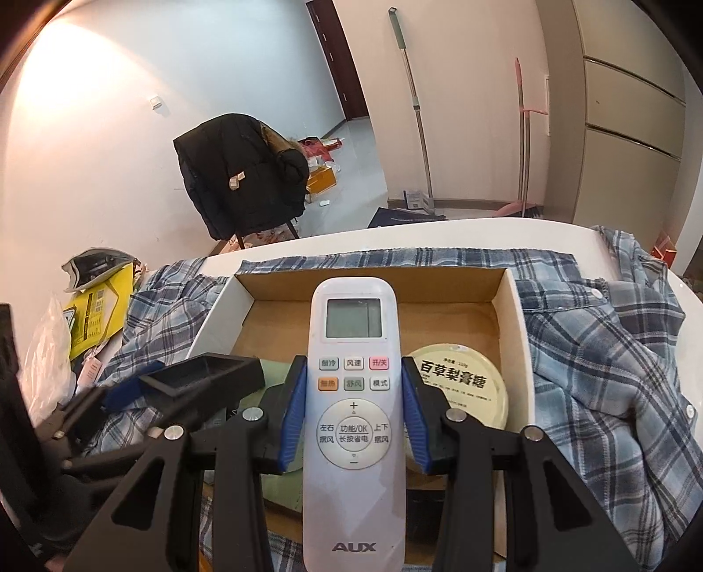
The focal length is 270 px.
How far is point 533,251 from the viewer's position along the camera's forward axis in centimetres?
21.9

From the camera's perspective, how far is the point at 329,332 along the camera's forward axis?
0.118m

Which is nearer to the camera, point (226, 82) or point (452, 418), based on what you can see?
point (452, 418)

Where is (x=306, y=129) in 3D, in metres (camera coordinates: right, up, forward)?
(-0.524, 1.951, 2.747)

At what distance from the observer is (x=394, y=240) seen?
0.943 feet

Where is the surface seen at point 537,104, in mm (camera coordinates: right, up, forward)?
(888, 897, 803)

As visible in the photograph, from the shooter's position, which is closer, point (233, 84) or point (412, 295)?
point (412, 295)

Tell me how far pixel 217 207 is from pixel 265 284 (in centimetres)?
124.8

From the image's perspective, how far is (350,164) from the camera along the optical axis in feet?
7.661

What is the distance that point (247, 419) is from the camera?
0.074 m

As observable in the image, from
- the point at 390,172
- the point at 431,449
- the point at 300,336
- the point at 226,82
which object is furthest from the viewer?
the point at 226,82

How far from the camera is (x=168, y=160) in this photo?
4.436 ft

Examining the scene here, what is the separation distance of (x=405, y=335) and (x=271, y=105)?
2.866 metres

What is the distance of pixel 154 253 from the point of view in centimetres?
139.1

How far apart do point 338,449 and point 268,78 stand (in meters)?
3.065

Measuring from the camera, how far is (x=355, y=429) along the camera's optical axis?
95 mm

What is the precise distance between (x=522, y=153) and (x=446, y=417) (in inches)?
48.89
